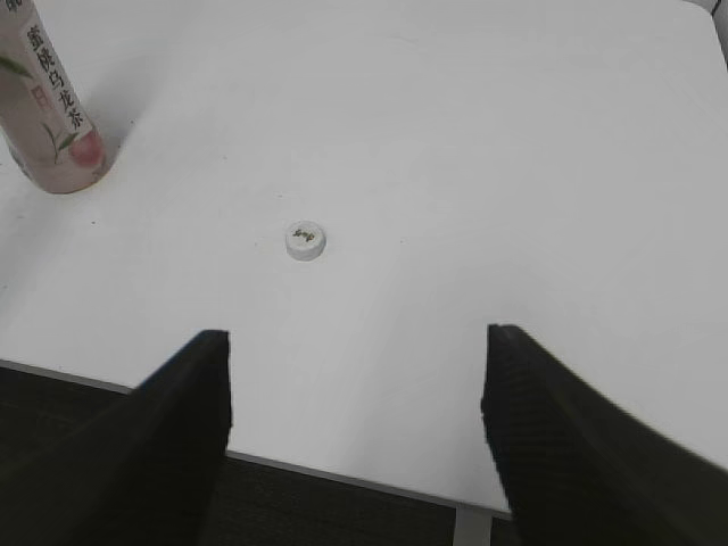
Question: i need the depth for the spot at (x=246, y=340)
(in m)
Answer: 0.374 m

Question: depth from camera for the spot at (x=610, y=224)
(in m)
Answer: 0.440 m

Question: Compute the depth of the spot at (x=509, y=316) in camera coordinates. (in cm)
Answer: 39.0 cm

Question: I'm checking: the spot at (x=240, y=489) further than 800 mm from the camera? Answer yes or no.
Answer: yes

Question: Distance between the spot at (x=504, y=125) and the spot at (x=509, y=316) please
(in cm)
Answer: 19.9 cm

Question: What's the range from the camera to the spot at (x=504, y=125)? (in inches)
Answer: 19.9 in

